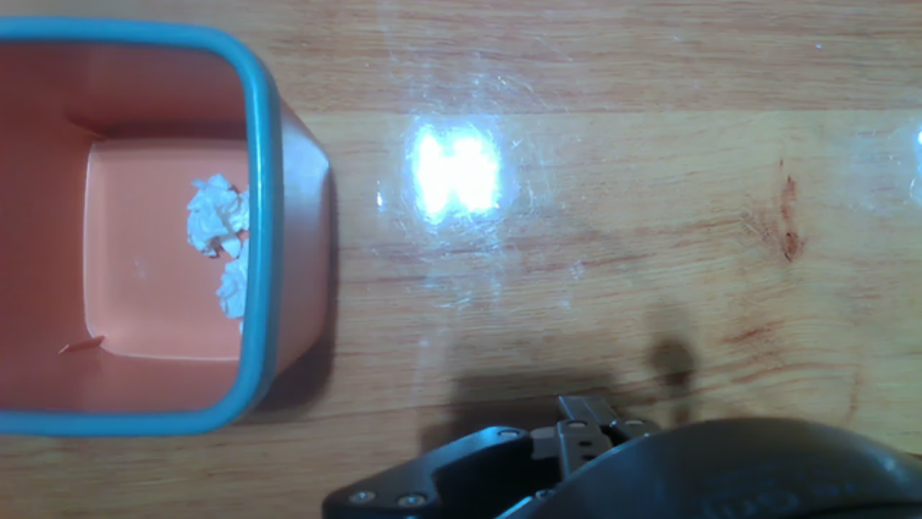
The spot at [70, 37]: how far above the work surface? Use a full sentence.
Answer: Measured up from the work surface, the spot at [70, 37] is at 5.9 in.
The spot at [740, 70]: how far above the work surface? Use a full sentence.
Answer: Measured up from the work surface, the spot at [740, 70] is at 0.0 in.
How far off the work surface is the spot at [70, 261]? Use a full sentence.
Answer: Relative to the work surface, the height of the spot at [70, 261] is 0.7 in.
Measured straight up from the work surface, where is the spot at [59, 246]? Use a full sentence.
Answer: Measured up from the work surface, the spot at [59, 246] is at 1.1 in.
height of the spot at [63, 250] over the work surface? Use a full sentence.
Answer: Relative to the work surface, the height of the spot at [63, 250] is 1.0 in.
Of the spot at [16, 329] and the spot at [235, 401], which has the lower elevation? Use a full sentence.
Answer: The one that's lower is the spot at [16, 329].
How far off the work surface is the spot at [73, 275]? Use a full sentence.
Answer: The spot at [73, 275] is 0.6 in above the work surface.
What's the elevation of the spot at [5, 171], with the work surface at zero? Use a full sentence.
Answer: Relative to the work surface, the height of the spot at [5, 171] is 2.9 in.
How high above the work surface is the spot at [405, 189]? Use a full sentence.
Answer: Measured up from the work surface, the spot at [405, 189] is at 0.0 in.
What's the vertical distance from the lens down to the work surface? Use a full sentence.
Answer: The camera is 15.7 in above the work surface.
